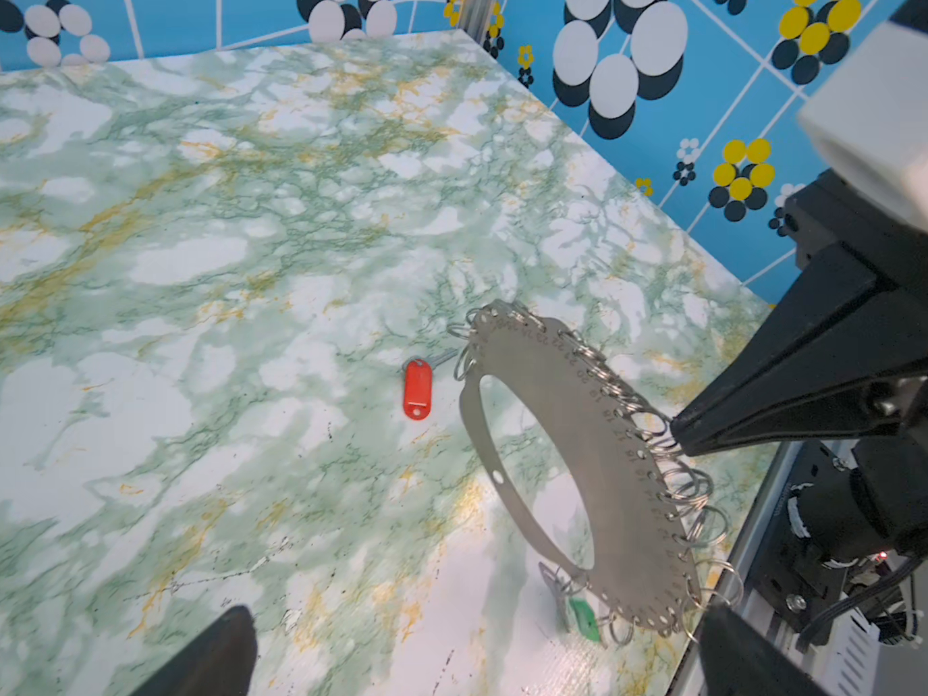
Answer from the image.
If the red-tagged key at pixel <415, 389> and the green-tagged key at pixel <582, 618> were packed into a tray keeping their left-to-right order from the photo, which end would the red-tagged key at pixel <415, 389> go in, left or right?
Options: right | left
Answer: left
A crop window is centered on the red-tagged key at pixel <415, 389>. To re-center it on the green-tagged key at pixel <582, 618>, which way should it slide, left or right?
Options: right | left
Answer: right
